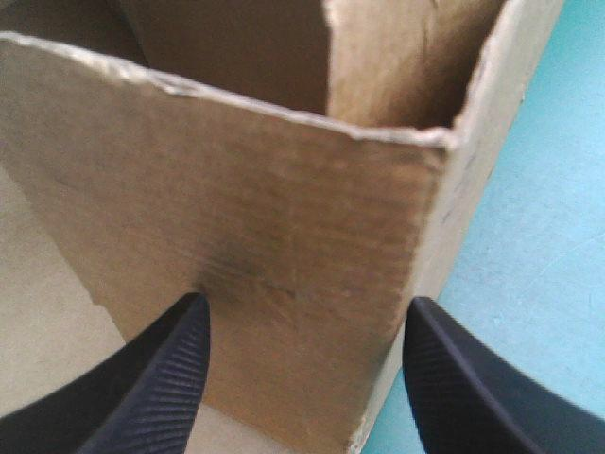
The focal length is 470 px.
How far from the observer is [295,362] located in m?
0.13

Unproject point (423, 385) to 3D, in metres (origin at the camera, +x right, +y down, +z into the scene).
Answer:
(0.027, 0.040, 0.104)

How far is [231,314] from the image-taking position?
0.430ft

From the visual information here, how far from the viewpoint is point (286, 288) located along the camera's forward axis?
0.11 meters

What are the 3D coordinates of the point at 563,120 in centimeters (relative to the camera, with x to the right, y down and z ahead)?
(16.5, -5.3, 29.7)

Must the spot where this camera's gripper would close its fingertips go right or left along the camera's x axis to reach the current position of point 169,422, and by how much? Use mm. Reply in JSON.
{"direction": "left", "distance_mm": 27}

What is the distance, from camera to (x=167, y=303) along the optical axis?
14.9cm

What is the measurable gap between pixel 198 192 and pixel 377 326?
0.05m

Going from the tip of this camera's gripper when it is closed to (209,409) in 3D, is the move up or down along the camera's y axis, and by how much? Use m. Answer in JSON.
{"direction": "down", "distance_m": 0.066}

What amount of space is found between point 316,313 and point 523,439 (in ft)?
0.17

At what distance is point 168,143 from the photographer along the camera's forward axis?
3.53 inches

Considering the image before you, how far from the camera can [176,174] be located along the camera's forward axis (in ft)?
0.31

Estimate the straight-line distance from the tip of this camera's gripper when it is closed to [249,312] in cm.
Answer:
1.6

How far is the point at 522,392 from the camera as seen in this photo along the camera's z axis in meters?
0.08

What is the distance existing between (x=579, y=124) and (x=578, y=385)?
161 mm

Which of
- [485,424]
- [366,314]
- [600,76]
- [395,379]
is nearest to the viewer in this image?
[485,424]

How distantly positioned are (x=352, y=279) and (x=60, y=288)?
9.31 inches

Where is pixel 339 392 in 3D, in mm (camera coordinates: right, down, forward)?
(11, 54, 135)

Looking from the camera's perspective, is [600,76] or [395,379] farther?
[600,76]

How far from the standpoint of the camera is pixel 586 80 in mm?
312

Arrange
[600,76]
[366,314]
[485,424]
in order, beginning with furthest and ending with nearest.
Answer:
1. [600,76]
2. [366,314]
3. [485,424]

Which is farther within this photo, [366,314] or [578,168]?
[578,168]

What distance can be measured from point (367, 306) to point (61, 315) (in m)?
0.23

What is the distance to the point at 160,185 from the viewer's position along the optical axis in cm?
10.1

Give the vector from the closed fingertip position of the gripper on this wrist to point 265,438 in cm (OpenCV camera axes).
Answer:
(-1.8, 7.5, 9.5)

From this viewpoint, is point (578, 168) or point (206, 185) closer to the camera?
point (206, 185)

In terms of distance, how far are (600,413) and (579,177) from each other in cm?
13.0
